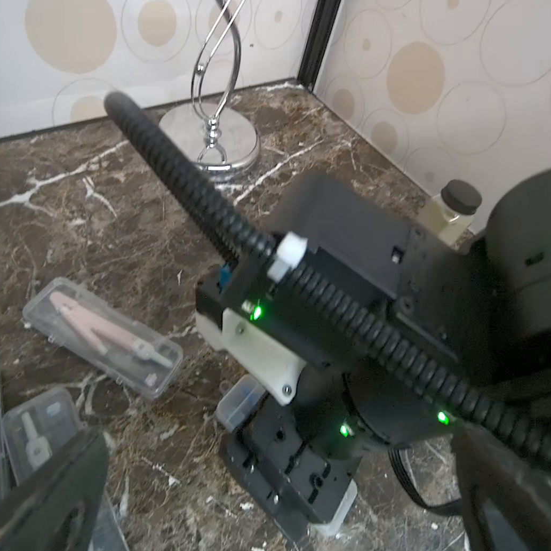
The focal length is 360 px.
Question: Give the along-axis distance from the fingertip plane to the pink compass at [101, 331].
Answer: Approximately 18.6 centimetres.

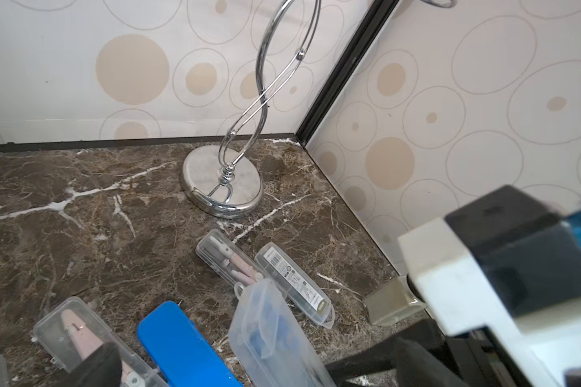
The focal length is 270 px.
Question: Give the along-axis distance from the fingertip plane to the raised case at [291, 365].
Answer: Approximately 2.1 centimetres.

